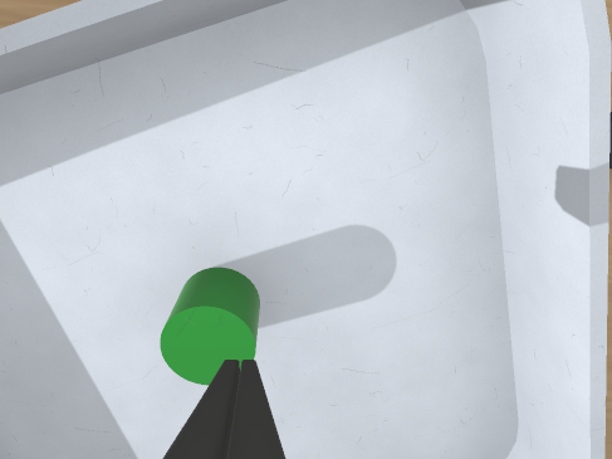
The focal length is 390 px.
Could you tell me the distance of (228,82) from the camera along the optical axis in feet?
0.47

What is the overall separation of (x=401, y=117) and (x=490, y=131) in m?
0.04

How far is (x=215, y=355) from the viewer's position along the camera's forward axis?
0.15 m

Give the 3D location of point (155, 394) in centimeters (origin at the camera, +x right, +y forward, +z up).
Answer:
(-7.6, 19.3, -8.3)

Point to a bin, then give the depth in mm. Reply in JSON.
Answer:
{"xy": [293, 170], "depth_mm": 157}

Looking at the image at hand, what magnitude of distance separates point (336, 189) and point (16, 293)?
15.0 cm

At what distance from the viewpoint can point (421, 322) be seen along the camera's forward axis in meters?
0.19

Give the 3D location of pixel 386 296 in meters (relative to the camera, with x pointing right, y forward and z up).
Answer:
(0.036, 0.180, -0.030)

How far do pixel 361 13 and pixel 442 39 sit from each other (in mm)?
31

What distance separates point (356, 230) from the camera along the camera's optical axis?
16.7 cm

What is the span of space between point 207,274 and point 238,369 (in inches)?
3.36

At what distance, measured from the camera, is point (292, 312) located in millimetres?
180

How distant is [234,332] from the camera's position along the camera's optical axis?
0.475 ft

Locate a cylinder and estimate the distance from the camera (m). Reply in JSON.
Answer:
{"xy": [211, 325], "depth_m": 0.143}

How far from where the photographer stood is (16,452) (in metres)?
0.20

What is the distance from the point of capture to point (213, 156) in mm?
153
